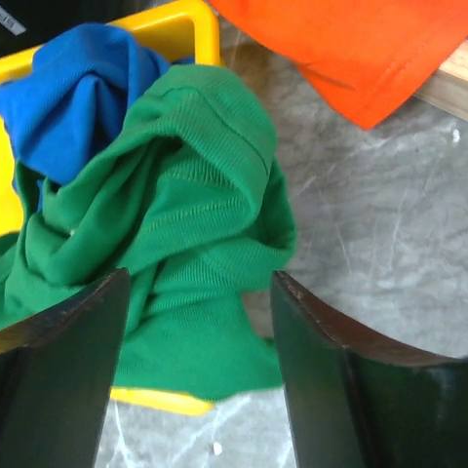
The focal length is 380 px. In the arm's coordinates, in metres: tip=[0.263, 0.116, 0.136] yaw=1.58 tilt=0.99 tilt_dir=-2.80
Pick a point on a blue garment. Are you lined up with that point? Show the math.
Blue garment: pixel (61, 112)
Spot straight below the gripper: (239, 272)
Offset right in the picture ≈ -0.116 m
Offset up in the picture ≈ 0.096 m
Picture right, in the arm's axes = (cos(yaw), sin(yaw)) = (cos(1.58), sin(1.58)) = (-0.009, 1.000)
Picture up, in the arm's axes = (-sin(yaw), cos(yaw)) = (-1.000, -0.009)
Move = offset right × picture right + offset up × picture up = -0.116 × (-0.009, 1.000) + 0.096 × (-1.000, -0.009) = (-0.095, -0.117) m
New position = tip + move = (0.263, 0.116) + (-0.095, -0.117) = (0.168, -0.001) m
Distance to move = √((-0.095)² + (-0.117)²) = 0.151 m
Lined up (within 0.02 m)? 0.151 ≥ 0.02, so no
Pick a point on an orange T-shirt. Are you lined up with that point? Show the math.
Orange T-shirt: pixel (365, 53)
Spot straight below the gripper: (239, 272)
Offset right in the picture ≈ 0.057 m
Offset up in the picture ≈ 0.110 m
Picture right, in the arm's axes = (cos(yaw), sin(yaw)) = (cos(1.58), sin(1.58)) = (-0.009, 1.000)
Picture up, in the arm's axes = (-sin(yaw), cos(yaw)) = (-1.000, -0.009)
Move = offset right × picture right + offset up × picture up = 0.057 × (-0.009, 1.000) + 0.110 × (-1.000, -0.009) = (-0.111, 0.056) m
New position = tip + move = (0.263, 0.116) + (-0.111, 0.056) = (0.152, 0.172) m
Distance to move = √((-0.111)² + 0.056²) = 0.124 m
Lined up (within 0.02 m)? 0.124 ≥ 0.02, so no
